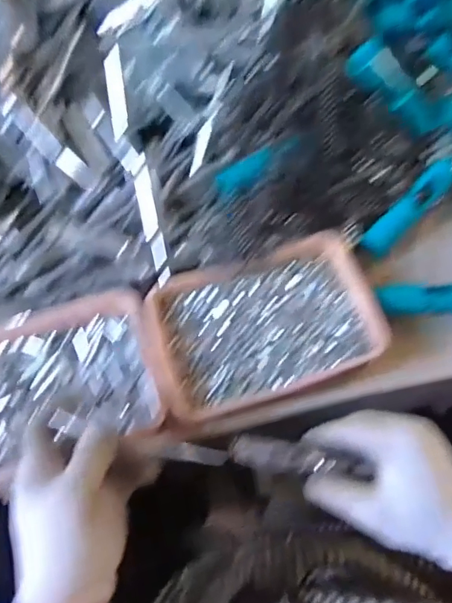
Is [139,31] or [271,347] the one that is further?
[139,31]

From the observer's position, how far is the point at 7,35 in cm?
46.6

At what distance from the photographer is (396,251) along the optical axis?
1.654ft

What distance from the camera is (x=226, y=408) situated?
0.43 metres

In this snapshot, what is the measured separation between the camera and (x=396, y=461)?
324mm

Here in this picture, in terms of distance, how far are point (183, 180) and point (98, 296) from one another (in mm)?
159

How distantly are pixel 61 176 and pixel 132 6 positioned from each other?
176mm

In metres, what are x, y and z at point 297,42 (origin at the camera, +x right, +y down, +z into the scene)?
(0.072, -0.255, 0.494)

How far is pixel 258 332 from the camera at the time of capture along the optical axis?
1.503 ft

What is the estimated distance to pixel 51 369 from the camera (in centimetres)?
45.6

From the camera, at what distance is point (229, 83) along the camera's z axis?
1.655 ft

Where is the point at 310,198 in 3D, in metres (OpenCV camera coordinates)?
(0.089, -0.106, 0.510)

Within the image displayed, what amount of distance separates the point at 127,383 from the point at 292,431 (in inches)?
6.33

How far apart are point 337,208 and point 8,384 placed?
1.220 feet

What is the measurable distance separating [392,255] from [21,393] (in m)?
0.39

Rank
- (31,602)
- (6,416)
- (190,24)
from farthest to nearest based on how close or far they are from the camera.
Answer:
(190,24)
(6,416)
(31,602)

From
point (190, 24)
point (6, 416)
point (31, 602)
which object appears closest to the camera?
point (31, 602)

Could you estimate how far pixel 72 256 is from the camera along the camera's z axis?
50.1 cm

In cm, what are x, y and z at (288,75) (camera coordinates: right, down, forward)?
(6.4, -22.7, 50.2)

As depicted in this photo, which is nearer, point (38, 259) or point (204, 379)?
point (204, 379)

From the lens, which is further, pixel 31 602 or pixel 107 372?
pixel 107 372

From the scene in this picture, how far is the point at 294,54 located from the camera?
19.58 inches

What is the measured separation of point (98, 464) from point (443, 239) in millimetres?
422
